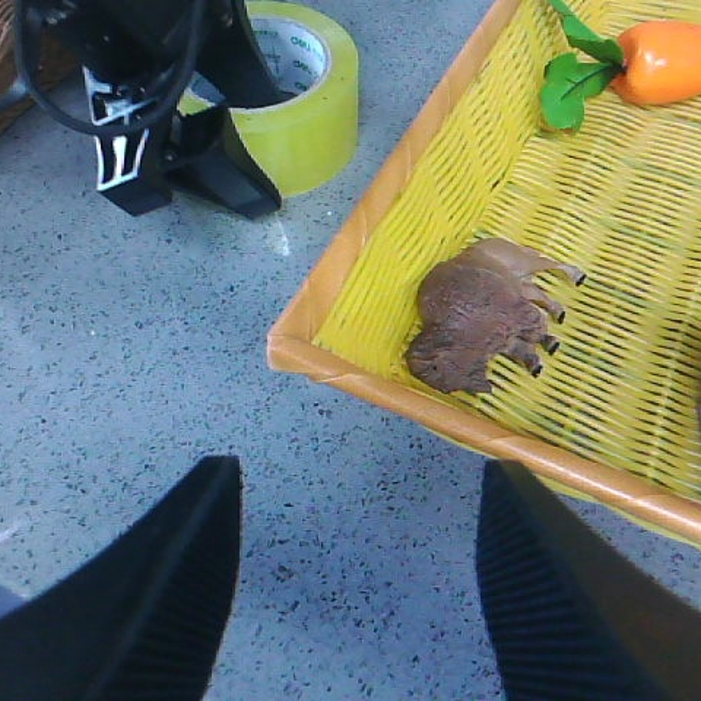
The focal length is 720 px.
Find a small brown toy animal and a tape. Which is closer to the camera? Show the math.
Small brown toy animal: at (481, 305), depth ≈ 28.9 cm
Tape: at (300, 139), depth ≈ 35.9 cm
Depths: 28.9 < 35.9
Answer: small brown toy animal
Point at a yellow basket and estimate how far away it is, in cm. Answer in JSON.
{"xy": [685, 203], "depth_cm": 37.0}
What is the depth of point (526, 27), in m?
0.366
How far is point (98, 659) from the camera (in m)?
0.061
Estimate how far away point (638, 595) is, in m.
0.078
